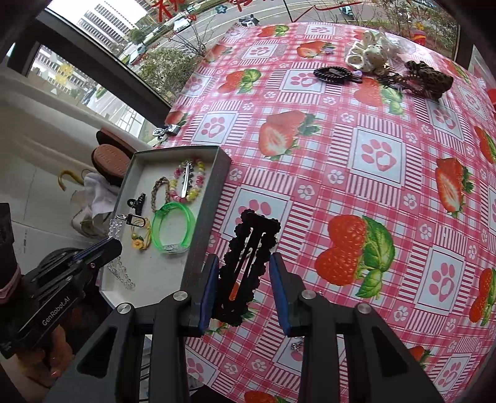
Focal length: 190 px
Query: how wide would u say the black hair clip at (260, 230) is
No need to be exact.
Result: 27 millimetres
